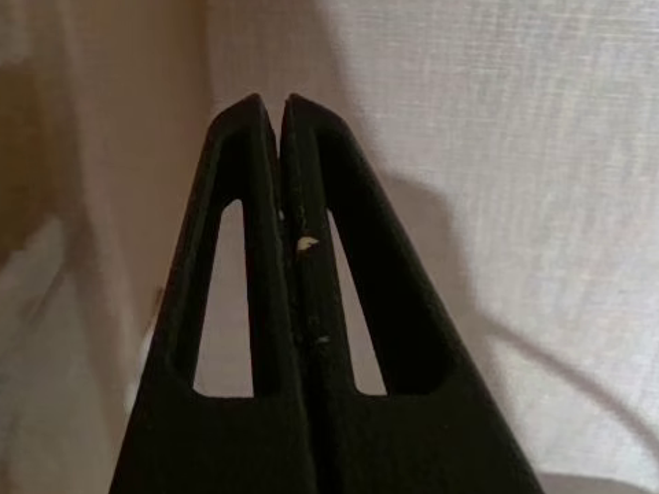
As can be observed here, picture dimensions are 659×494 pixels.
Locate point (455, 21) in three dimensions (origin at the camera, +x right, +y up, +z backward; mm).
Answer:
(30, 55, -216)

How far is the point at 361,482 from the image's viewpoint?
7.9cm

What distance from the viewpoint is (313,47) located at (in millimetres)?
227

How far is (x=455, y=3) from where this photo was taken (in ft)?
0.694

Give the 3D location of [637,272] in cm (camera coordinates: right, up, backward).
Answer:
(9.1, -0.7, -28.5)

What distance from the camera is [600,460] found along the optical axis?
1.250 feet

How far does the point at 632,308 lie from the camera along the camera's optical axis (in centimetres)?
29.9

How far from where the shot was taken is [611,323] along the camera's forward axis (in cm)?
30.7

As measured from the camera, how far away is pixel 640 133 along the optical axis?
0.239 metres

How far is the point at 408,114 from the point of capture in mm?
242

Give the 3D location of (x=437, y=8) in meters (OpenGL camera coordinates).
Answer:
(0.025, 0.057, -0.214)

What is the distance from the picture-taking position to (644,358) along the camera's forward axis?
1.052ft
